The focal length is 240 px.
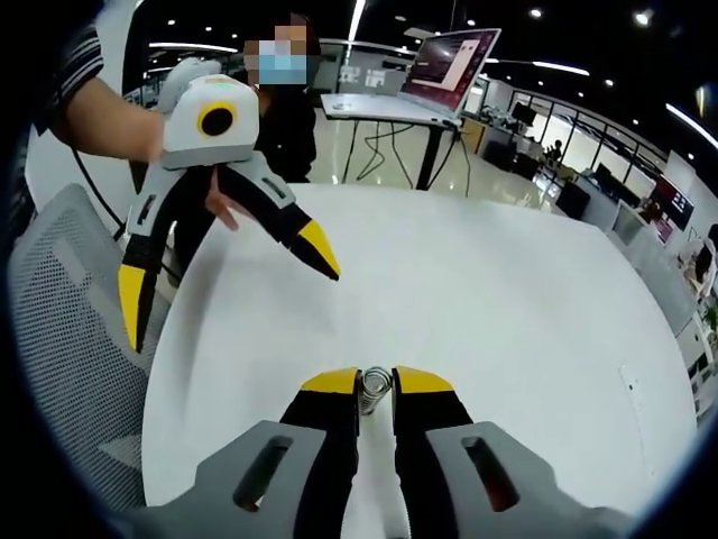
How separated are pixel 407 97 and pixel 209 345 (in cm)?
69.5

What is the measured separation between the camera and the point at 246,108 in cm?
11.8

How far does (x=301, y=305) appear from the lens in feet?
0.711

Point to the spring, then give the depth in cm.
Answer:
[376, 389], 11.7 cm

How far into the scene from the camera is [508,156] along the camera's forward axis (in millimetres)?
3566

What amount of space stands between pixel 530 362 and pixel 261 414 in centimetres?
25.3

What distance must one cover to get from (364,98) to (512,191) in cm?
338.5

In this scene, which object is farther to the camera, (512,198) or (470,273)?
(512,198)

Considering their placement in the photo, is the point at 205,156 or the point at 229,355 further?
the point at 229,355

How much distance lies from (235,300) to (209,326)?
0.126 feet

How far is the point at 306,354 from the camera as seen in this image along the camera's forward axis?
18.2 centimetres

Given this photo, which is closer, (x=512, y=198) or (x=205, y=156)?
(x=205, y=156)

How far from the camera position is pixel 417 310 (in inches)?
9.11

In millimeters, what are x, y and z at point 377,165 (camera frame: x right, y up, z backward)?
(107, 1145, -2506)

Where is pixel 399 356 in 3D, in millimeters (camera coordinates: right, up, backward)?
(27, -75, -191)

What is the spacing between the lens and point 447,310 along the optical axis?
0.235 meters

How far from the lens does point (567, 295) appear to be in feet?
0.918

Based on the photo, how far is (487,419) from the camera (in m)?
0.150
